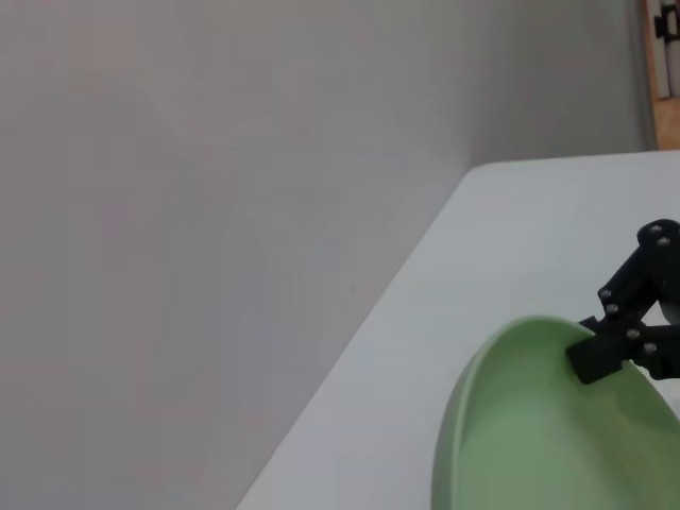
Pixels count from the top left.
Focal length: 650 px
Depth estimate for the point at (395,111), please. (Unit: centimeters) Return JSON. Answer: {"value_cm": 64.6}
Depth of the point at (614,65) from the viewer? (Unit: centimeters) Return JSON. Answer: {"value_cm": 119.5}
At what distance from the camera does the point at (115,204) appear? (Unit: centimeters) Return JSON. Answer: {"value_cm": 40.3}
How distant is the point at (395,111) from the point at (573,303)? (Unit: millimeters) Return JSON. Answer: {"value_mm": 252}
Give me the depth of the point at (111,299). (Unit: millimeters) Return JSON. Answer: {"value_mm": 404}
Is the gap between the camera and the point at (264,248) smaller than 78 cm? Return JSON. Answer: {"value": true}
